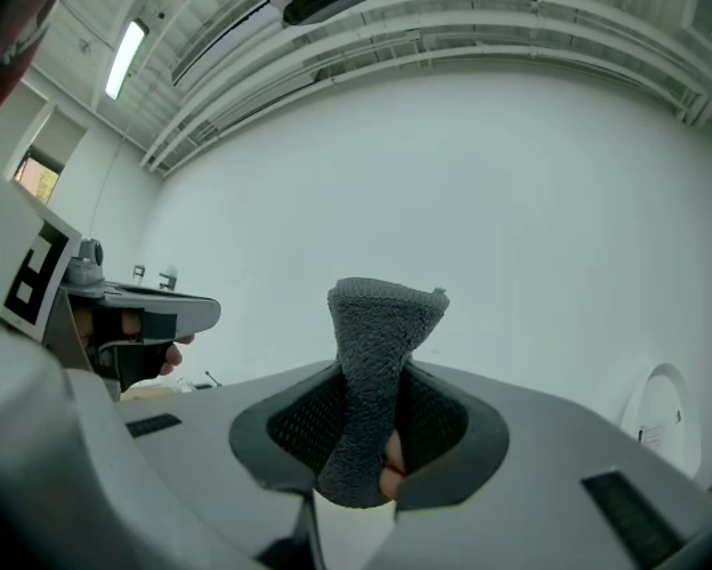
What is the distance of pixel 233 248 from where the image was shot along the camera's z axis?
38.75 inches

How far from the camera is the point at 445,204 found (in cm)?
59.8

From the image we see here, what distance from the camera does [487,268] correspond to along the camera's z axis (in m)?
0.508

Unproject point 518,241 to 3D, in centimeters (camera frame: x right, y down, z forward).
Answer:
(48.7, -12.2, 48.2)

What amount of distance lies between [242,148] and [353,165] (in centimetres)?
115.0

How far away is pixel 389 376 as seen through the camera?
0.095 meters

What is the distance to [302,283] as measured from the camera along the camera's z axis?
29.45 inches

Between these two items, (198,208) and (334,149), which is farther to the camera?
(198,208)

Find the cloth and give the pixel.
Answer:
(382, 313)

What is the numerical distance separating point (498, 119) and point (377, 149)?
57.1 centimetres

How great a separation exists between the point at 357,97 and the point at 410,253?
1095 millimetres

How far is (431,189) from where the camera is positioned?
62.8cm

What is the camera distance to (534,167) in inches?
19.09

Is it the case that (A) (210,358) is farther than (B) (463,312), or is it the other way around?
(A) (210,358)

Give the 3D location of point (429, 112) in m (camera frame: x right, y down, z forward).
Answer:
(0.333, -0.812, 0.707)

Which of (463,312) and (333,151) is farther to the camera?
(333,151)

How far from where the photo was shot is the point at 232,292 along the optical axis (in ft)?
2.974

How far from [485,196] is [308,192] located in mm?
737
